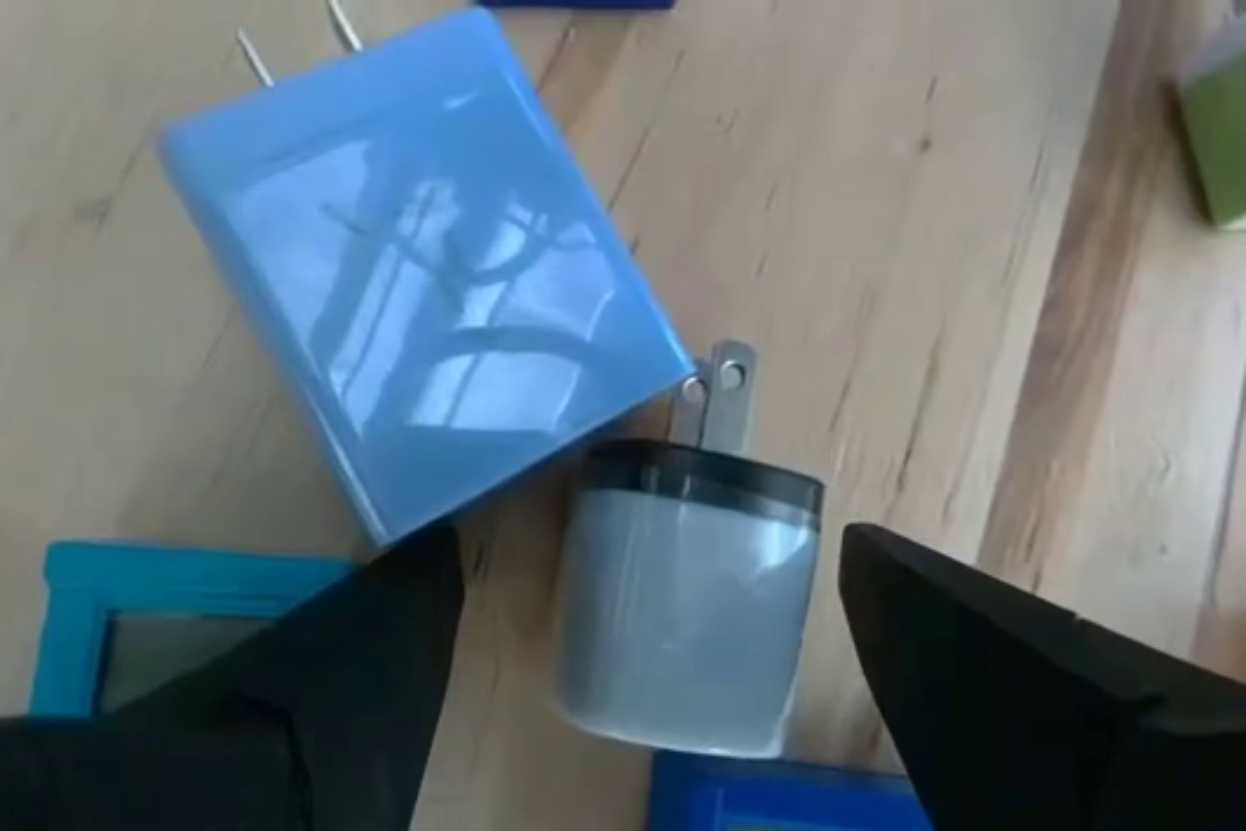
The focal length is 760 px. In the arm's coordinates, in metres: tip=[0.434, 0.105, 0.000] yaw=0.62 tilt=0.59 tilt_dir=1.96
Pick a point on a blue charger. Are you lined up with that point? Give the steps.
Blue charger: pixel (423, 259)
Going straight down, the gripper lands at: (664, 551)
Error right in the image ≈ -0.034 m
Error up in the image ≈ 0.034 m
Image right, in the arm's axes = (cos(yaw), sin(yaw)) = (cos(0.62), sin(0.62)) = (0.814, 0.581)
Image up, in the arm's axes = (-sin(yaw), cos(yaw)) = (-0.581, 0.814)
Move = error right × image right + error up × image up = -0.034 × (0.814, 0.581) + 0.034 × (-0.581, 0.814) = (-0.047, 0.008) m
Target = tip + move = (0.434, 0.105) + (-0.047, 0.008) = (0.387, 0.113) m
Length of the move = √((-0.047)² + 0.008²) = 0.048 m
Lined up (within 0.02 m)? 0.048 ≥ 0.02, so no
